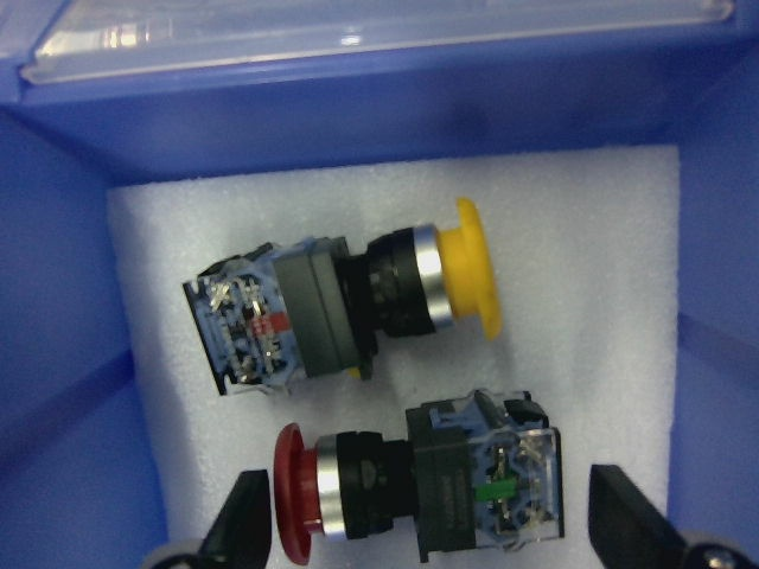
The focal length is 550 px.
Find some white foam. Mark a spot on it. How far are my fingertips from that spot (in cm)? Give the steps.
Where the fingertips would meet: at (425, 483), depth ≈ 16.0 cm
White foam: at (581, 224), depth ≈ 16.8 cm
Forward = object depth - fingertip depth = 16.8 - 16.0 = 0.8 cm
Right of the fingertips ≈ 4.8 cm
Down from the fingertips ≈ -7.6 cm
Total distance = √(forward² + right² + down²) = √(0.8² + 4.8² + (-7.6)²) = 9.0 cm
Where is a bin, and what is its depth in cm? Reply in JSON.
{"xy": [678, 82], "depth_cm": 13.8}
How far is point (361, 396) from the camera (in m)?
0.177
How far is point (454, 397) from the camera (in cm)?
17.5
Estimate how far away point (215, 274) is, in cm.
14.3
